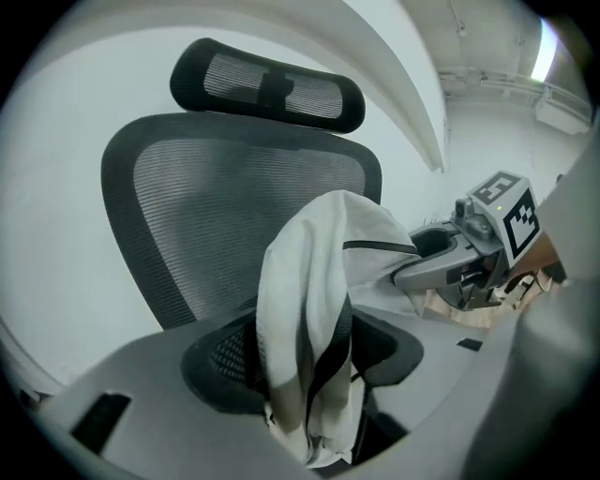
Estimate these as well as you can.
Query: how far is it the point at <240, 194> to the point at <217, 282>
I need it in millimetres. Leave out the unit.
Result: 144
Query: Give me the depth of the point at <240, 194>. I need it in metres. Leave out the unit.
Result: 0.202
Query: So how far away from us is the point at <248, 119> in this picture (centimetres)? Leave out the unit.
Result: 17.9
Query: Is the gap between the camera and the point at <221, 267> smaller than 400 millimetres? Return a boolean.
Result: True
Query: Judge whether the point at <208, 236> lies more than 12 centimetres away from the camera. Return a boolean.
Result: True
